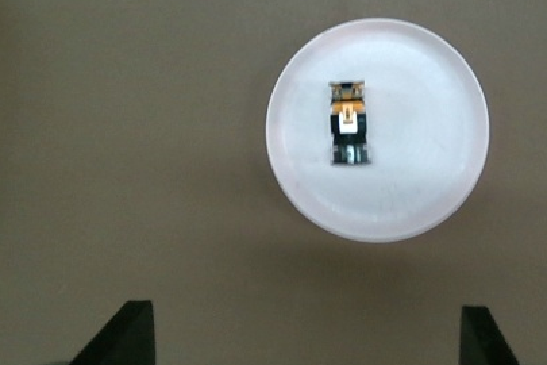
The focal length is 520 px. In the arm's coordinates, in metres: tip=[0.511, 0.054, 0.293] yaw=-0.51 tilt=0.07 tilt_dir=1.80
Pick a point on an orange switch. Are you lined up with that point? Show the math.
Orange switch: at (350, 125)
Spot straight below the gripper: (346, 175)
Offset right in the image ~ 0.005 m
Offset up in the image ~ 0.045 m
Image right, in the arm's axes = (cos(yaw), sin(yaw)) = (cos(-0.51), sin(-0.51)) = (0.873, -0.488)
Image up, in the arm's axes = (-sin(yaw), cos(yaw)) = (0.488, 0.873)
Move = offset right * image right + offset up * image up = 0.005 * (0.873, -0.488) + 0.045 * (0.488, 0.873) = (0.026, 0.037) m
Goal = tip + move = (0.511, 0.054) + (0.026, 0.037) = (0.537, 0.091) m
Length of the move = sqrt(0.026**2 + 0.037**2) = 0.045 m
Lined up (within 0.02 m)? 0.045 >= 0.02, so no
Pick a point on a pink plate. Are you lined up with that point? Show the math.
Pink plate: at (438, 181)
Spot straight below the gripper: (346, 175)
Offset right in the image ~ 0.079 m
Offset up in the image ~ -0.005 m
Image right, in the arm's axes = (cos(yaw), sin(yaw)) = (cos(-0.51), sin(-0.51)) = (0.873, -0.488)
Image up, in the arm's axes = (-sin(yaw), cos(yaw)) = (0.488, 0.873)
Move = offset right * image right + offset up * image up = 0.079 * (0.873, -0.488) + (-0.005) * (0.488, 0.873) = (0.067, -0.043) m
Goal = tip + move = (0.511, 0.054) + (0.067, -0.043) = (0.578, 0.011) m
Length of the move = sqrt(0.067**2 + (-0.043)**2) = 0.080 m
Lined up (within 0.02 m)? 0.080 >= 0.02, so no
